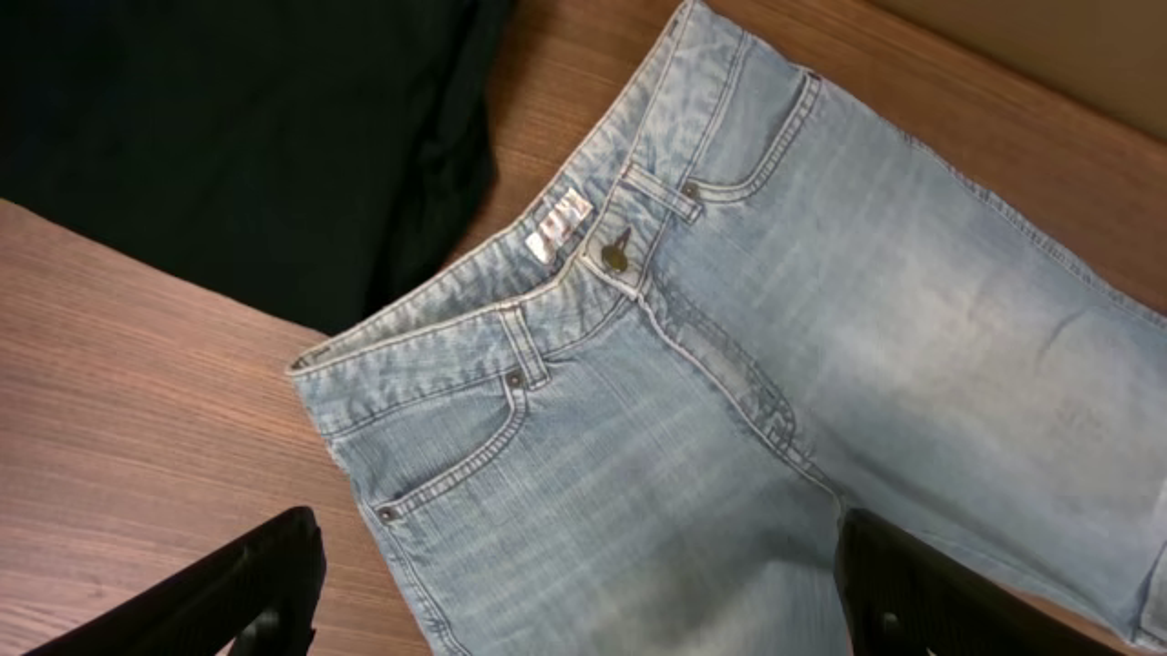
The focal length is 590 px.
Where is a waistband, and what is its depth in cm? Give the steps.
Location: (507, 307)
Opposite edges: (366, 422), (731, 84)
Span in pixels = sqrt((731 - 366)**2 + (422 - 84)**2) = 497 px
Real span ~ 27.0 cm
Depth = focal length * real span / span in pixels = 590 * 27.0 / 497 = 32.1 cm
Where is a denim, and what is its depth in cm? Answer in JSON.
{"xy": [609, 429], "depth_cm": 33.7}
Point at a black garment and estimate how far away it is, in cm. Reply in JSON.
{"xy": [245, 135], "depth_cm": 29.4}
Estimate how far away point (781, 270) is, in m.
0.363
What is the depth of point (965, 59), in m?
0.397
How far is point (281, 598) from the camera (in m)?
0.083
